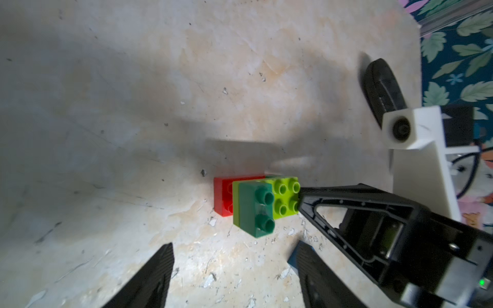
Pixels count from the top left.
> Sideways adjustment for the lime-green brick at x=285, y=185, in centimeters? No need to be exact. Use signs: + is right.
4
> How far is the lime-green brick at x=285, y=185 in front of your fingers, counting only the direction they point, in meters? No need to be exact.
0.05
